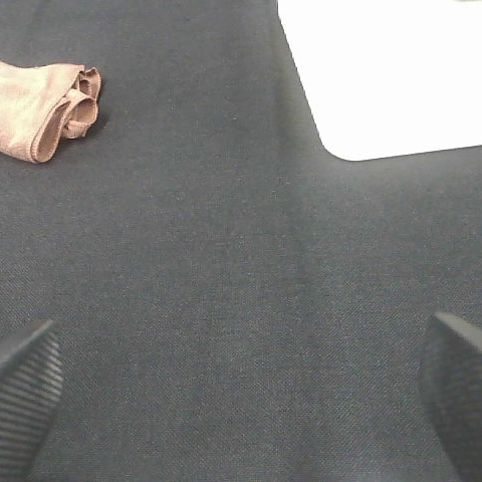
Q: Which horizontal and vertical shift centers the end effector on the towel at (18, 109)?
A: Left 201 mm, up 1 mm
